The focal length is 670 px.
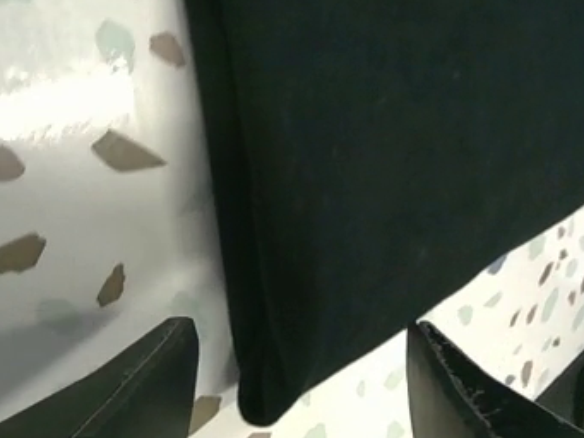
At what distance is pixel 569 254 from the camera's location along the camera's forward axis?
1.180 feet

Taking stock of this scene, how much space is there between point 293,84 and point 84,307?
2.75 inches

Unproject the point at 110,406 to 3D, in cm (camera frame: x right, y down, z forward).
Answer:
(-2.5, 2.6, 9.4)

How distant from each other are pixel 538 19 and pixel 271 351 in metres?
0.15

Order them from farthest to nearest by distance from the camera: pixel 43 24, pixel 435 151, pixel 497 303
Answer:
1. pixel 497 303
2. pixel 435 151
3. pixel 43 24

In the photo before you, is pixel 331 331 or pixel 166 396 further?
pixel 331 331

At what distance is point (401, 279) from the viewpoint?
0.21 metres

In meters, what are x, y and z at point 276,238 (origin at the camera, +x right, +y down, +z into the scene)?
(-0.004, 0.005, 0.164)

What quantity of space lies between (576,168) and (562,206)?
18 millimetres

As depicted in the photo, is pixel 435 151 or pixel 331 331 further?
pixel 435 151

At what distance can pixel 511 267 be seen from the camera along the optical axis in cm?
31.1

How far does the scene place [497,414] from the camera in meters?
0.09

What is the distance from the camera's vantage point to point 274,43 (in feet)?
0.50

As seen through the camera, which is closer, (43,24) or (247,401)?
(43,24)

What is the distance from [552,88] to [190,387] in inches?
7.50

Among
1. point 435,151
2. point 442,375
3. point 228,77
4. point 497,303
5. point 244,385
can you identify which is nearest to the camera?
point 442,375

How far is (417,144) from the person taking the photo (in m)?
0.20

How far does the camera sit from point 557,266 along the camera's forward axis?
35.2 centimetres

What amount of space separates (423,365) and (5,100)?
3.56 inches

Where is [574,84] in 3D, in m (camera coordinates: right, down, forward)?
(0.116, -0.055, 0.267)

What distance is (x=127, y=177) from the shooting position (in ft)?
0.49

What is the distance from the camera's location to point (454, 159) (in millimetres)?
218

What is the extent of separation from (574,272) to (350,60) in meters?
0.26
